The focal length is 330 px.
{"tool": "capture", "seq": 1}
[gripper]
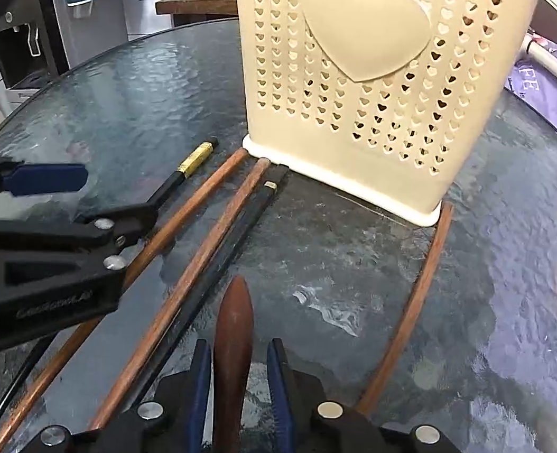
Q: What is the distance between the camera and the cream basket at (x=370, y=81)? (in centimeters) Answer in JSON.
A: {"value_cm": 13.9}
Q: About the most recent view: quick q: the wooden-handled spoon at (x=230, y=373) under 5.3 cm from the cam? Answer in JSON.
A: {"value": false}
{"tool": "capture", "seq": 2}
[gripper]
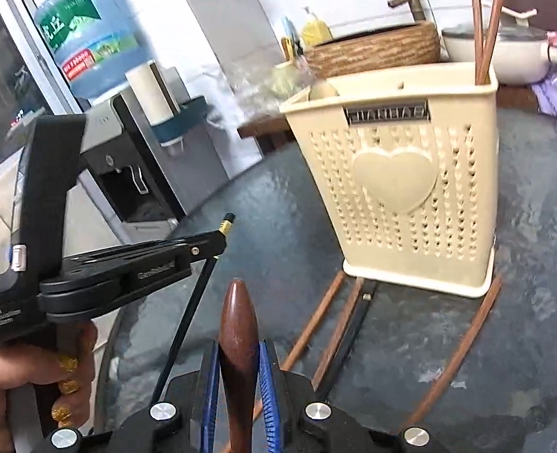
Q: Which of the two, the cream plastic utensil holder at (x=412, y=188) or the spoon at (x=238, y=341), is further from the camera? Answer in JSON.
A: {"value": "cream plastic utensil holder"}
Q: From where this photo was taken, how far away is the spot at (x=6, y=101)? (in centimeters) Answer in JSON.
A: {"value_cm": 79.3}
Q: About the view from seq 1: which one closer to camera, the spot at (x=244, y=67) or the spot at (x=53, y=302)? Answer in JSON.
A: {"value": "spot at (x=53, y=302)"}
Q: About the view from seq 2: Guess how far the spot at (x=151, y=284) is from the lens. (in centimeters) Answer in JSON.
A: {"value_cm": 14.7}
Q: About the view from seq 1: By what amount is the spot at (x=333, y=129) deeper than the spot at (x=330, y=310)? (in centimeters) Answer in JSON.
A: {"value_cm": 2.8}
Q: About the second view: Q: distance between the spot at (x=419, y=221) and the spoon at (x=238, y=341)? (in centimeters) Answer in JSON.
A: {"value_cm": 15.4}
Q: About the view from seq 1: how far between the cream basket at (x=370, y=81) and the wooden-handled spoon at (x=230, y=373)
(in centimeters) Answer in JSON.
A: {"value_cm": 13.9}
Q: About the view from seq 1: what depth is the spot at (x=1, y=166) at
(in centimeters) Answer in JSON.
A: {"value_cm": 11.9}
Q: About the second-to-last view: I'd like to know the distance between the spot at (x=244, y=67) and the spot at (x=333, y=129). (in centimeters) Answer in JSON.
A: {"value_cm": 5.9}
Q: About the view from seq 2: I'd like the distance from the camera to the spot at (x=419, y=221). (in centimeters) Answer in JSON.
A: {"value_cm": 20.9}
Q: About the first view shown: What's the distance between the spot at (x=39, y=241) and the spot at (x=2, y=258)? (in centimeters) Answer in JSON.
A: {"value_cm": 2.2}
